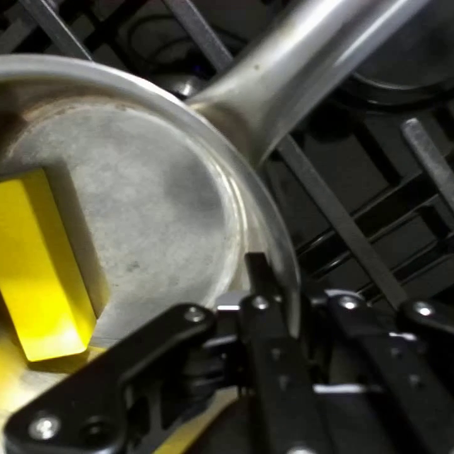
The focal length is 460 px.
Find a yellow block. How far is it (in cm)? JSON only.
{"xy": [10, 205], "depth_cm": 19.6}
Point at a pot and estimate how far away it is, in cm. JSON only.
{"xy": [144, 156], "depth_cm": 21.1}
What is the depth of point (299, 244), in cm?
28.1
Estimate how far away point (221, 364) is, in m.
0.123
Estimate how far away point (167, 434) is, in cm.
11.1
